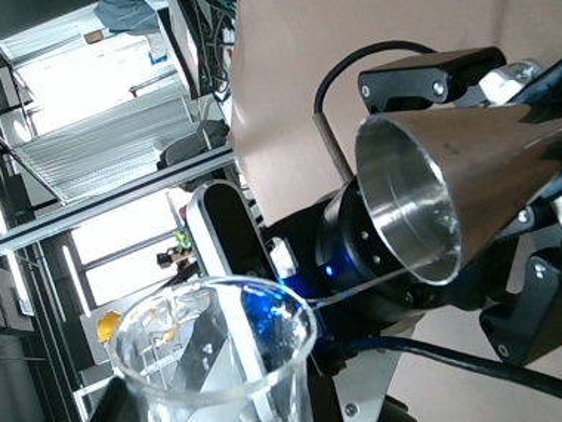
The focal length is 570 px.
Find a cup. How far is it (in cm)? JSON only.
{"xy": [209, 353], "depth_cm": 16.9}
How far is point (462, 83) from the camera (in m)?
0.21
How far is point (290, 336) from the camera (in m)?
0.16
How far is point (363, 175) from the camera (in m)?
0.19
